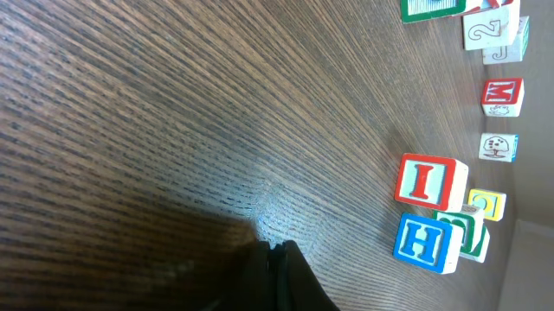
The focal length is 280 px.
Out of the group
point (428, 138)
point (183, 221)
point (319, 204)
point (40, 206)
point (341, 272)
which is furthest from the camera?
point (428, 138)

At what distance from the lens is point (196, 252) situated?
0.080 m

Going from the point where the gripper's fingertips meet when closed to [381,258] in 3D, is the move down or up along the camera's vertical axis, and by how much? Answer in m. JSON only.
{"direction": "down", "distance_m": 0.029}

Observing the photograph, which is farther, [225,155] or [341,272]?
[341,272]

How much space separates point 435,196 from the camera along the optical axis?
154mm

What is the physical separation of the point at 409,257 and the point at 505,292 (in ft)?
2.678

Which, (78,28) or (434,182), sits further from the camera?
(434,182)

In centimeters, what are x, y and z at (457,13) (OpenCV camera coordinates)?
(8.6, -6.8, 13.2)

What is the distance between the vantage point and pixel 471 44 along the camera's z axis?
0.225 meters

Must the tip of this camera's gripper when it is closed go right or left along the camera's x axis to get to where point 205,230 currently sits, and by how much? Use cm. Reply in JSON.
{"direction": "left", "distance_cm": 2.0}

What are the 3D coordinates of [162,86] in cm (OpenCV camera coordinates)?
(-2.8, -1.7, 6.8)

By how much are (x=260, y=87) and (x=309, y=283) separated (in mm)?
58

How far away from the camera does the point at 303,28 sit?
0.099 m

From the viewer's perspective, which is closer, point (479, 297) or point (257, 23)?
point (257, 23)

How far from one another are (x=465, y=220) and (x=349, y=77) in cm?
16.7

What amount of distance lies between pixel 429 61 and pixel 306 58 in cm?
12.5

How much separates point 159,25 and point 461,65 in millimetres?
253

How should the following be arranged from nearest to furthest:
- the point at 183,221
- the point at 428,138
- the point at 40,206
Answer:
the point at 40,206 → the point at 183,221 → the point at 428,138

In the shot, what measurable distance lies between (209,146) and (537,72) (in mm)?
447

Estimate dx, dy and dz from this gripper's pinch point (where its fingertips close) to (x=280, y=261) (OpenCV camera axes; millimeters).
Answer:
(2, -2, -9)

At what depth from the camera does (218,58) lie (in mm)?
78

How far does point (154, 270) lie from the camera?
0.072 m

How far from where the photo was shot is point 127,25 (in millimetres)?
61

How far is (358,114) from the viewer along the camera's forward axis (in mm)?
132

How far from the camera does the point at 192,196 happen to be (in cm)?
7.7

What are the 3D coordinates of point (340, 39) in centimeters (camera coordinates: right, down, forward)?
(2.6, -4.8, 11.5)

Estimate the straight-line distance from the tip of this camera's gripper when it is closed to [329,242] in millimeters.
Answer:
41
